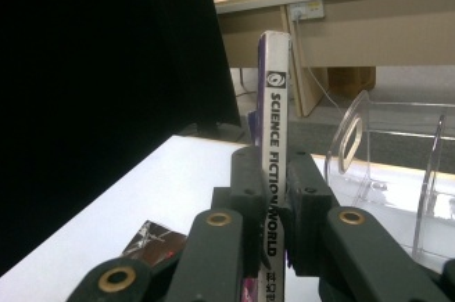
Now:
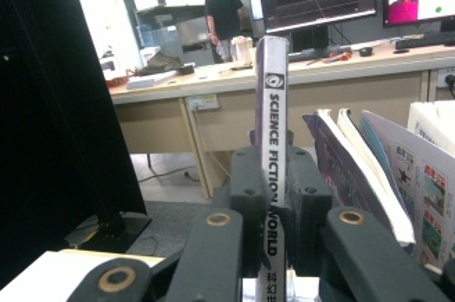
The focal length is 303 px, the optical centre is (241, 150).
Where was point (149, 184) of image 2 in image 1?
[241, 100]
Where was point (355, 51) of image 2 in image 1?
out of view
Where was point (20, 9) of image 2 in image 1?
out of view
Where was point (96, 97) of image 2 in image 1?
[199, 4]
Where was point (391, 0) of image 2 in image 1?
out of view
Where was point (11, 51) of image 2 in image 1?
out of view
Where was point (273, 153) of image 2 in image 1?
moved
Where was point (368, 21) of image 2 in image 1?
out of view
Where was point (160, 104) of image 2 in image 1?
[259, 14]
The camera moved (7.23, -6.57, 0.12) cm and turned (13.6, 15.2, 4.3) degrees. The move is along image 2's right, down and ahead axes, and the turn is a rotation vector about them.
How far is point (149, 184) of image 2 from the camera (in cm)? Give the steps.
Same point in image 1: (241, 100)
Lens distortion: small
Without the rotation = (241, 100) rotated by (-13.6, -15.2, -4.3) degrees = (158, 176)
Shift in x = 158 - 149 = 9 px, too small to triangulate
Depth ~ 226.5 cm
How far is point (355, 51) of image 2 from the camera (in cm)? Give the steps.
Same point in image 1: out of view, so can't triangulate
Depth ~ 153.0 cm
